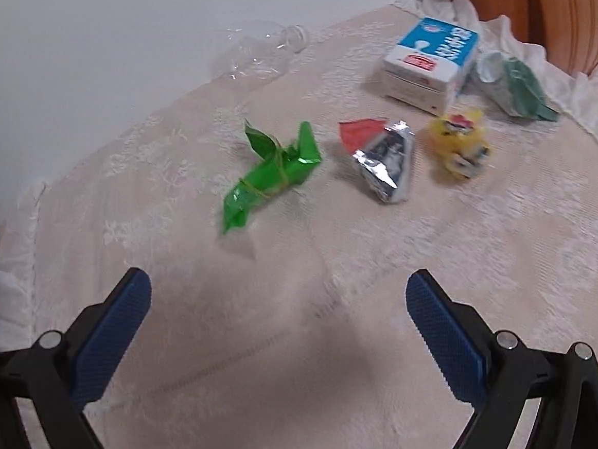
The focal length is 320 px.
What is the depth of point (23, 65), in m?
0.243
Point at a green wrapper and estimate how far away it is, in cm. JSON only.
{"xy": [282, 168], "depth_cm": 20.4}
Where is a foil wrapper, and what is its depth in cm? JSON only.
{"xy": [385, 156], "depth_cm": 20.3}
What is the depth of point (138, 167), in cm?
30.5
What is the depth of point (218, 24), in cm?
32.1
